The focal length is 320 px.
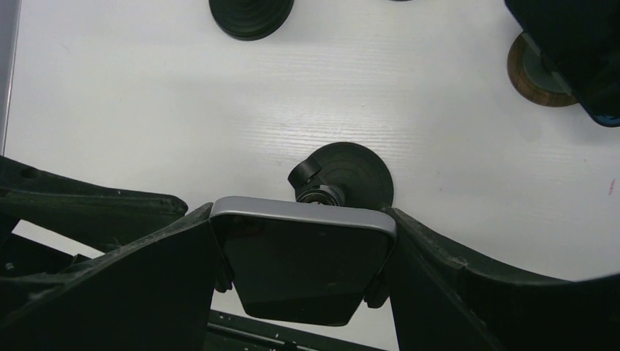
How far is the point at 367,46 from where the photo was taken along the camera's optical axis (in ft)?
1.21

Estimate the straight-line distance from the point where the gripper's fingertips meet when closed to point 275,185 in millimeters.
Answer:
244

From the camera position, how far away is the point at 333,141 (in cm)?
37.5

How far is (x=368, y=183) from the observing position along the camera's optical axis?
13.91 inches

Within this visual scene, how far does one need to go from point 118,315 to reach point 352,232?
7.1 centimetres

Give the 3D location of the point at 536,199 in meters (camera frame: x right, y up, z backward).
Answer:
(0.239, -0.026, -0.326)

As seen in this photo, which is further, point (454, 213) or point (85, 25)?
point (85, 25)

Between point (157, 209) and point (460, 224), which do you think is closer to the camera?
point (157, 209)

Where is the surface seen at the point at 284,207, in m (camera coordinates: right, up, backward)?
(-0.008, -0.012, -0.111)

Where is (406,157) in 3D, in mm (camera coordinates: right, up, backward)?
(111, 19, -356)

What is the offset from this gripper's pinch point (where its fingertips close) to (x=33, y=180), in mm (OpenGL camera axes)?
(-137, 15, -9)

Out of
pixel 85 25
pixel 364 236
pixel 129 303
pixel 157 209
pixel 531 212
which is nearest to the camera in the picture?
pixel 129 303

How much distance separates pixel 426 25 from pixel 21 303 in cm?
40.1

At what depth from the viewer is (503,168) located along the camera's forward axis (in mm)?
334

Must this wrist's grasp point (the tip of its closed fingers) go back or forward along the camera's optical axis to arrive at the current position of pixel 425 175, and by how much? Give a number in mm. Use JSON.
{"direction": "forward", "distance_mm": 202}

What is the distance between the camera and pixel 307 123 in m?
0.38

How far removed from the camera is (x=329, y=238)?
0.367ft

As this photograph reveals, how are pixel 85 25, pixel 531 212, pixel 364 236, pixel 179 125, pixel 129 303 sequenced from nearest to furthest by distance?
pixel 129 303, pixel 364 236, pixel 531 212, pixel 179 125, pixel 85 25

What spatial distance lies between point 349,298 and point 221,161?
0.31 meters

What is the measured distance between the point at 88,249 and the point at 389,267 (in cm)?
47.7

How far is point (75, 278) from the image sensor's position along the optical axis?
6.3 cm

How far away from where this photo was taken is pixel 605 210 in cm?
31.2

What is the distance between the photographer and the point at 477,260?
0.275 feet

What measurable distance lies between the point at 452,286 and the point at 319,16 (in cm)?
37.6

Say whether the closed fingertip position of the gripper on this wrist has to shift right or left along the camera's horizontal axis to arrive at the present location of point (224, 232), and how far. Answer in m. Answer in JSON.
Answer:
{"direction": "left", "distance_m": 0.028}

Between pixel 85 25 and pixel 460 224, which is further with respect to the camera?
pixel 85 25

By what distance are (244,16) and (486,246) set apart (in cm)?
38.7
